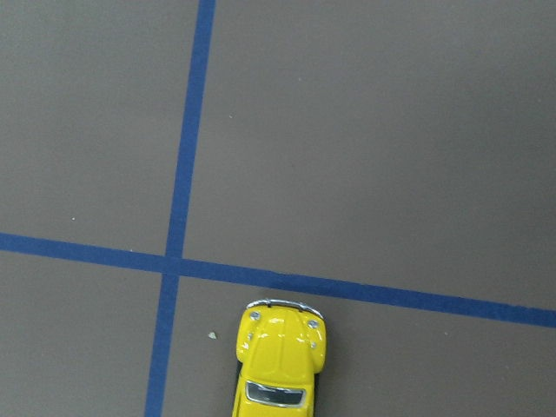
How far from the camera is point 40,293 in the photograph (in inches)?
9.37

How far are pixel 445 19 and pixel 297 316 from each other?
19.5cm

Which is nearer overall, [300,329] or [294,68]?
[300,329]

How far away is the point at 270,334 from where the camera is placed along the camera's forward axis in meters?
0.206

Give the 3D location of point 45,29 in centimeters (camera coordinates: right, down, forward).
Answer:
(-14.0, -10.9, 24.2)

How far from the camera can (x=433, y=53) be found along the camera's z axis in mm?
241

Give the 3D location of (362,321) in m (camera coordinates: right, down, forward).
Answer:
(0.050, 0.065, 0.237)

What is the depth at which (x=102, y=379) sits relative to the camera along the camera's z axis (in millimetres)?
236

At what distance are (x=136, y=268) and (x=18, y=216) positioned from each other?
0.077 meters

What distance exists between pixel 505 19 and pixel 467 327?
18.6cm

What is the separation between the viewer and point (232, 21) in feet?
0.793

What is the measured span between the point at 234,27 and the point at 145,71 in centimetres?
6.0

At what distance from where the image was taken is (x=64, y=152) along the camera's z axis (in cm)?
24.0

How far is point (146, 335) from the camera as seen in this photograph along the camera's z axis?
0.237 meters

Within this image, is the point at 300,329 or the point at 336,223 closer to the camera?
the point at 300,329

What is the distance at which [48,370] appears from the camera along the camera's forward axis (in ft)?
0.776

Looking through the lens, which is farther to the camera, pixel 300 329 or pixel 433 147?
pixel 433 147

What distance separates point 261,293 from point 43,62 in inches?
7.49

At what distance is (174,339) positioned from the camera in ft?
0.777

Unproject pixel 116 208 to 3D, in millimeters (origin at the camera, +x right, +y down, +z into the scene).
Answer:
(-96, -1, 239)

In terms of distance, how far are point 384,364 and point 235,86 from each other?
0.186m
